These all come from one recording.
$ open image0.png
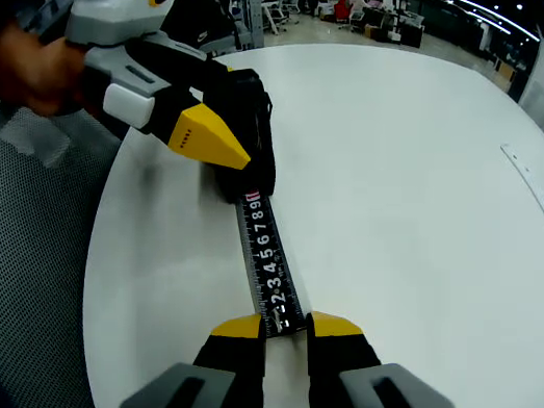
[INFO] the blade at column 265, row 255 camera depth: 13.6cm
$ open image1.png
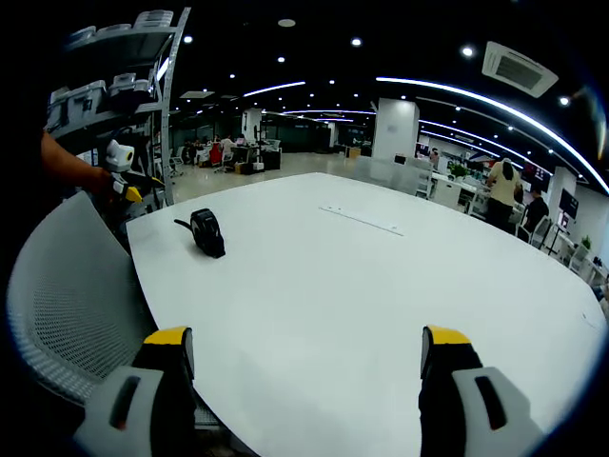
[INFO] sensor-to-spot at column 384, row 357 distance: 21.1cm
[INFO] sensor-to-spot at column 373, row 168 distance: 129.5cm
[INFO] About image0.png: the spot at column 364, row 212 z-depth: 15.9cm
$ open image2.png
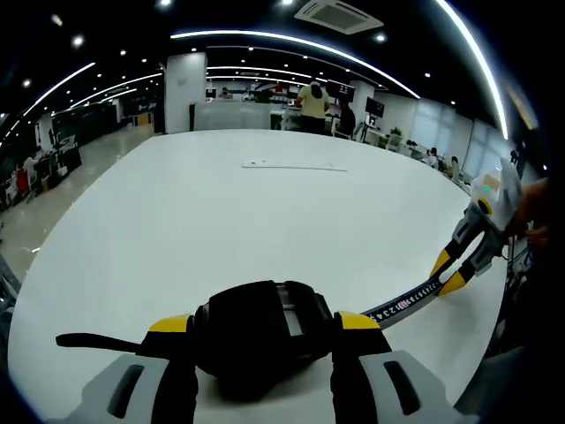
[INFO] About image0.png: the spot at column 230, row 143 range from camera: 12.1cm
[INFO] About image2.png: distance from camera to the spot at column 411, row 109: 405.1cm
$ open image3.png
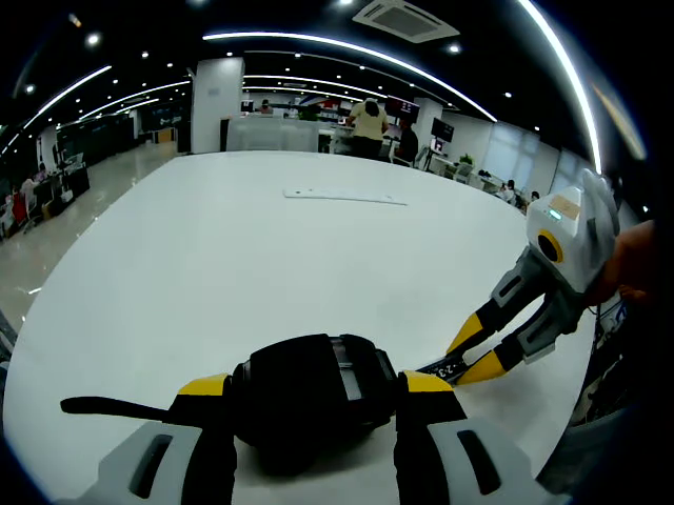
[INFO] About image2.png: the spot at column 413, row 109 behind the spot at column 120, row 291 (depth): 385.5cm
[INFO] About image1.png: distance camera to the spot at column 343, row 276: 36.3cm
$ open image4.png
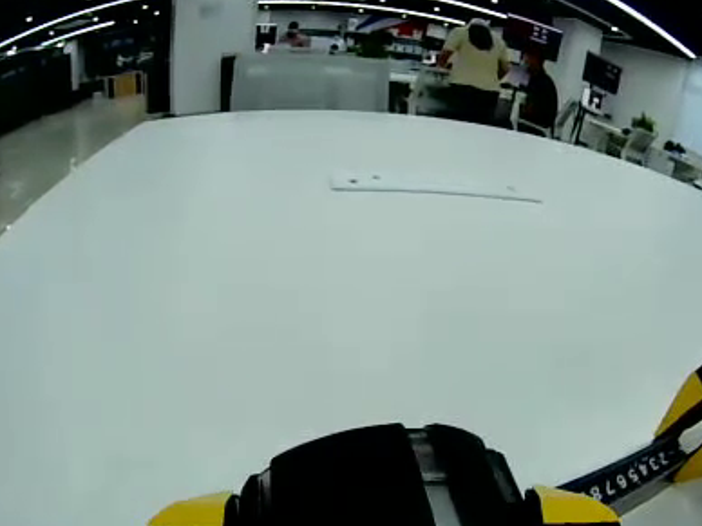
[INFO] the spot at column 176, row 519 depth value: 7.5cm
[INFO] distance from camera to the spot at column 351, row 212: 38.7cm
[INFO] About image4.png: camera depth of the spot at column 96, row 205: 41.5cm
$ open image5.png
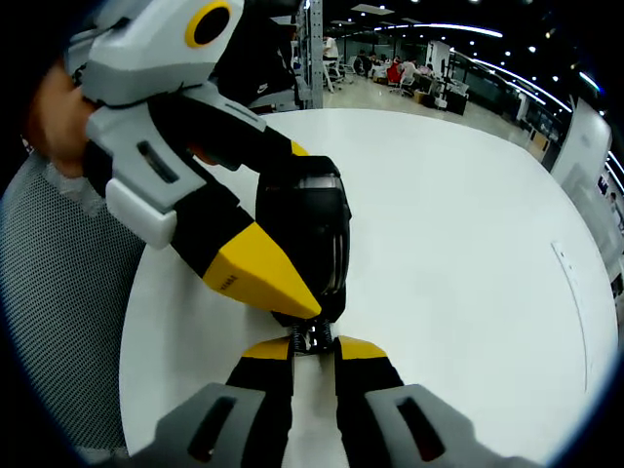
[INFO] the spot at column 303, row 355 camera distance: 11.3cm
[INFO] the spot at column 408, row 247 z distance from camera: 16.7cm
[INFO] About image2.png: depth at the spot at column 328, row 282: 19.0cm
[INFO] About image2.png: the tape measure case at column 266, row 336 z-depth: 7.4cm
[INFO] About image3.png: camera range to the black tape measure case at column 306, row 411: 6.9cm
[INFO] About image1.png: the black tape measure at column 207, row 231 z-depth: 37.1cm
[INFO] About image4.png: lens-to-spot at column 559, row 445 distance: 16.4cm
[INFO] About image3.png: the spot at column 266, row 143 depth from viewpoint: 100.3cm
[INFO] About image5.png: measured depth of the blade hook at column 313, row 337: 11.0cm
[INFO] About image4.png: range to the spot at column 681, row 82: 394.7cm
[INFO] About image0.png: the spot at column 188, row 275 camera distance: 14.4cm
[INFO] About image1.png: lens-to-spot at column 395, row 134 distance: 457.9cm
